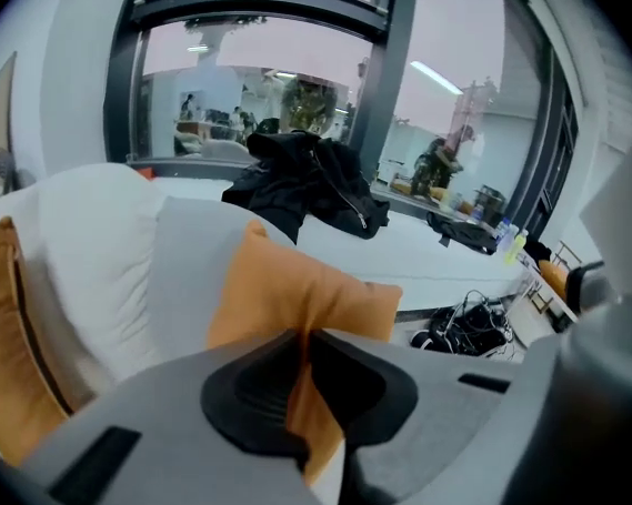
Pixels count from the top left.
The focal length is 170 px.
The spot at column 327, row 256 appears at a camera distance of 12.1 in.
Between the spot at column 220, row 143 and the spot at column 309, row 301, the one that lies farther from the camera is the spot at column 220, row 143.
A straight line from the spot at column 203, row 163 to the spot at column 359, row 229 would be 21.2 in long.
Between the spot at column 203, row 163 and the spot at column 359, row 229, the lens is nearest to the spot at column 359, row 229.
